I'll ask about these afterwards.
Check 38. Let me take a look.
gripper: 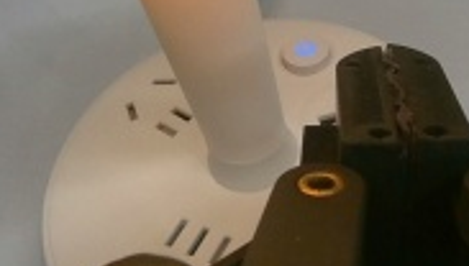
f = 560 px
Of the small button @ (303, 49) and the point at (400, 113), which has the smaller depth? Pretty sure it's the point at (400, 113).
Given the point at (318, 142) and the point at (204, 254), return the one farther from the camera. My answer is the point at (204, 254).
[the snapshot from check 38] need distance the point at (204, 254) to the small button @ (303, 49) ~7.1 cm
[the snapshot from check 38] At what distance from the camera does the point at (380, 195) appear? 7.9 cm or so.
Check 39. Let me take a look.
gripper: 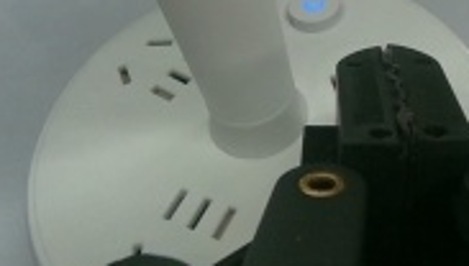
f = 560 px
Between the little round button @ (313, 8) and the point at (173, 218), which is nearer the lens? The point at (173, 218), I think.
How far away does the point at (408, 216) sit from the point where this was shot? I'd estimate 7.9 cm.
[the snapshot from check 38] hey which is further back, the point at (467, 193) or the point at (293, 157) The point at (293, 157) is the more distant one.
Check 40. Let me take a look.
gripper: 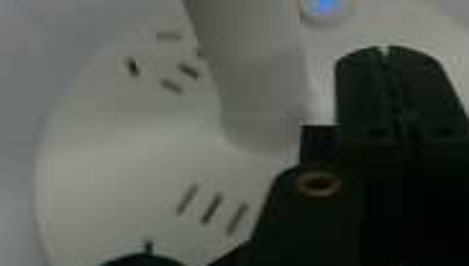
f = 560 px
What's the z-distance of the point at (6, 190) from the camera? Somewhere near 18.1 cm.
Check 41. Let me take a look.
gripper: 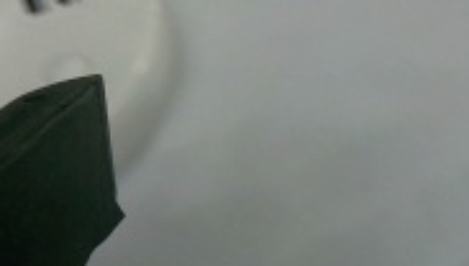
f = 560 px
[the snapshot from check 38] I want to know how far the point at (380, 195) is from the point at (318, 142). I get 1.7 cm.
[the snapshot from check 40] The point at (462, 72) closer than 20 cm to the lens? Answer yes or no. yes
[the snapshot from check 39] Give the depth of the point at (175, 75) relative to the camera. Around 15.4 cm.
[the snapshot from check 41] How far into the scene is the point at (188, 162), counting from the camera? Somewhere near 17.9 cm.
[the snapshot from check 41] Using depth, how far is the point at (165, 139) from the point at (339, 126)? The distance is about 5.6 cm.
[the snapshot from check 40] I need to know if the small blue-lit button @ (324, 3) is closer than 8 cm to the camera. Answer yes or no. no
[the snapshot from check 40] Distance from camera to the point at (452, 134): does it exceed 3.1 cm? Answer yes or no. yes
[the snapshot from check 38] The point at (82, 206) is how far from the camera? That's 15.7 cm.
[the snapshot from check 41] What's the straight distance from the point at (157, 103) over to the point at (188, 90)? It's about 2.3 cm.
